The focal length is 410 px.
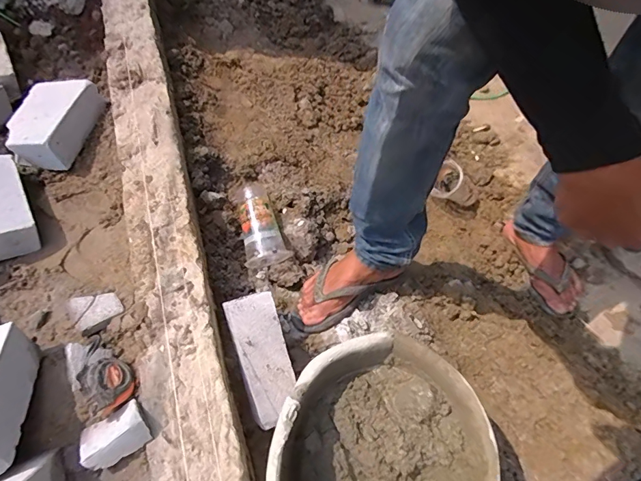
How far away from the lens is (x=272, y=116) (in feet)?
3.302

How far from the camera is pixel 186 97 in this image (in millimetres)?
926

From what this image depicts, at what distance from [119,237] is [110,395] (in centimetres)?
26.7

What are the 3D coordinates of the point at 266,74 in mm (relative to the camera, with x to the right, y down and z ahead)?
(-150, -452, 1109)

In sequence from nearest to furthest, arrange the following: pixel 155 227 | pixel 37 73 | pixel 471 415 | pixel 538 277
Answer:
pixel 471 415, pixel 155 227, pixel 538 277, pixel 37 73

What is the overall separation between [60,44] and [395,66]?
115.1cm

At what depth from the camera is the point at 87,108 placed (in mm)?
775

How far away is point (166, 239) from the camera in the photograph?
65.7cm

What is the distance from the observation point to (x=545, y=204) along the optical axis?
877mm

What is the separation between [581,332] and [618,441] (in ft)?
0.757

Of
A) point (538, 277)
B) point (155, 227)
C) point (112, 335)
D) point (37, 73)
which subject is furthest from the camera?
point (37, 73)

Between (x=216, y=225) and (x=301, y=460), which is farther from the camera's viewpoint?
(x=216, y=225)

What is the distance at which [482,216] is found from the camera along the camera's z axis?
3.516 feet

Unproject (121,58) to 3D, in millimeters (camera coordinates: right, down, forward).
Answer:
(-435, -396, 857)

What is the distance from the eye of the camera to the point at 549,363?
79.4cm

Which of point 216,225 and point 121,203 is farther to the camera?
point 216,225

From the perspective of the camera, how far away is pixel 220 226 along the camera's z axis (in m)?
0.802

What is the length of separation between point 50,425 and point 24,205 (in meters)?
0.364

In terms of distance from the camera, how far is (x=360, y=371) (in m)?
0.593

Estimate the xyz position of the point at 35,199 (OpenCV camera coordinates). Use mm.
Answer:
(-539, -78, 726)

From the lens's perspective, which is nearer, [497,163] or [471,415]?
[471,415]

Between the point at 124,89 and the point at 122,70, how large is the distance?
2.44 inches

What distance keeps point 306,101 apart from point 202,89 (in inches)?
10.42
